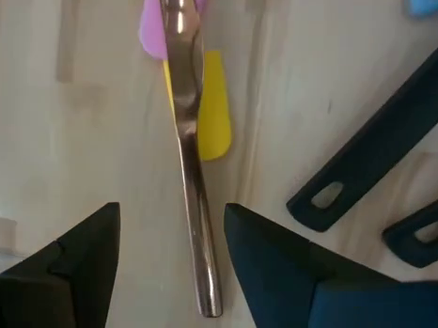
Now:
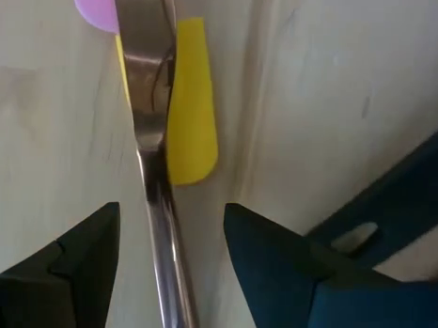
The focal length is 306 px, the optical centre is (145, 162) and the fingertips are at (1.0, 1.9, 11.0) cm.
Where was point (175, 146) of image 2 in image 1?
[203, 132]
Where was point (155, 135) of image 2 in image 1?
[190, 123]
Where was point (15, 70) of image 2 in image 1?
[92, 84]
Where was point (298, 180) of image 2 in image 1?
[288, 157]
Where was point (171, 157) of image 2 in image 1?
[200, 140]
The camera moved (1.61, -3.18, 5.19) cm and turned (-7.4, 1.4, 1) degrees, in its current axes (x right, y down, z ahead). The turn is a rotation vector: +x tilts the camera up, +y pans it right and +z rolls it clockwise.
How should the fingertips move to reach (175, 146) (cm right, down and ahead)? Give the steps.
Same point in image 1: (203, 132)
Lens distortion: small
With the camera's turn undone = (203, 132) rotated by (7.4, -1.4, -1) degrees = (196, 91)
Shift in y = 91 - 146 = -55 px
Pixels from centre = 91 - 162 = -71 px
Depth = (focal length × move down - pixels from centre × move ahead) / shift = (306 × (-3.18) - (-71) × 5.19) / (-55) = (-973.08 - (-368.49)) / (-55) = -604.59 / (-55) = 11.0 cm
Right of the camera = (x - centre x) × depth / focal length = (175 - 145) × 11.0 / 306 = 1.1 cm
Down from the camera = (y - centre y) × depth / focal length = (146 - 162) × 11.0 / 306 = -0.6 cm
From the fingertips = (right, down, depth) - fingertips = (1.1, -0.6, 11.0) - (1.0, 1.9, 11.0) = (0.1, -2.5, 0.0) cm
Is that point where the fingertips would close? no
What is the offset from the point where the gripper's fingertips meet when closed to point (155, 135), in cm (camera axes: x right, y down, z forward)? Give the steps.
Same point in image 1: (190, 123)
Lens distortion: small
With the camera's turn undone = (190, 123) rotated by (7.4, -1.4, -1) degrees = (182, 81)
Shift in y = 81 - 135 = -54 px
Pixels from centre = 81 - 162 = -81 px
Depth = (focal length × move down - pixels from centre × move ahead) / shift = (306 × (-3.18) - (-81) × 5.19) / (-54) = (-973.08 - (-420.39)) / (-54) = -552.69 / (-54) = 10.2 cm
Right of the camera = (x - centre x) × depth / focal length = (155 - 145) × 10.2 / 306 = 0.3 cm
Down from the camera = (y - centre y) × depth / focal length = (135 - 162) × 10.2 / 306 = -0.9 cm
From the fingertips = (right, down, depth) - fingertips = (0.3, -0.9, 10.2) - (1.0, 1.9, 11.0) = (-0.7, -2.8, -0.8) cm
Is that point where the fingertips would close? no
